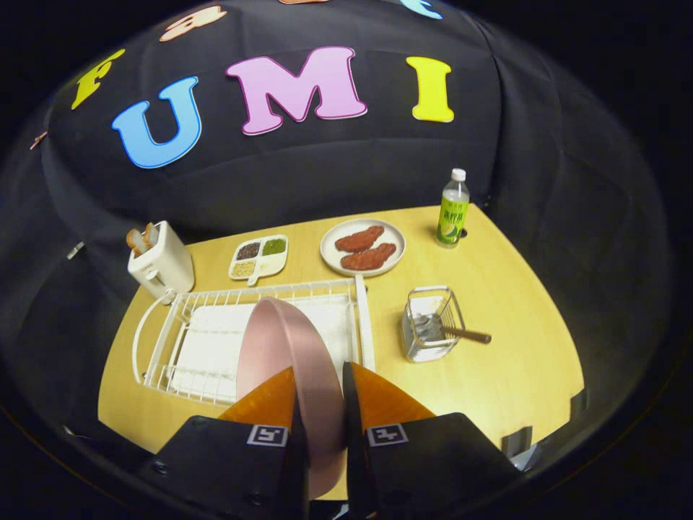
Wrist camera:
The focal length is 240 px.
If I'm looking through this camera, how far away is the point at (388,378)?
32.1 cm

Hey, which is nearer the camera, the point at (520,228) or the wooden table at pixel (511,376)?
the wooden table at pixel (511,376)

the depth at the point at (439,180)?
72.9 cm

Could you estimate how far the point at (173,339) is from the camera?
40.0 cm

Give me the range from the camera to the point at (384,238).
57.2 cm

